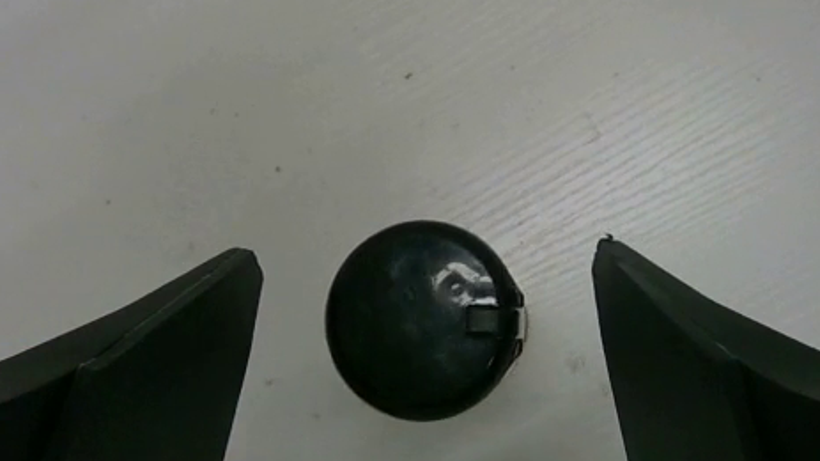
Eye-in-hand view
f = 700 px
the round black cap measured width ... 4.0 centimeters
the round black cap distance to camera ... 14.3 centimeters
